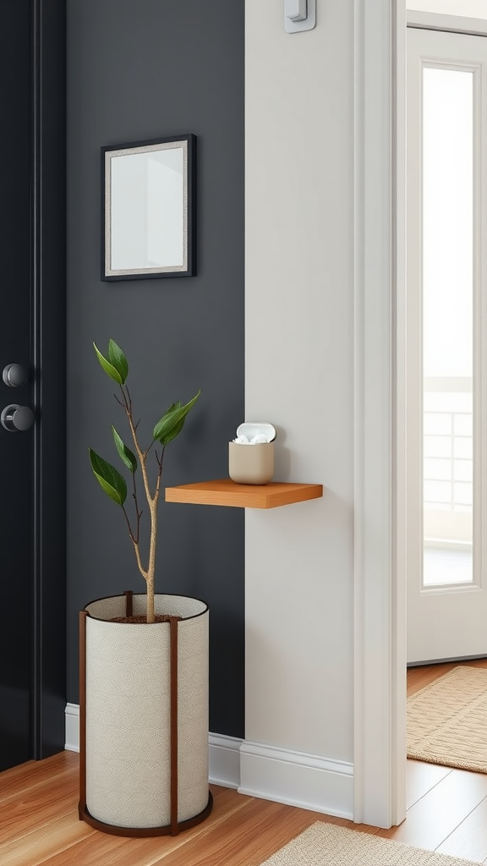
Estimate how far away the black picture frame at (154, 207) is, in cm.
232.4
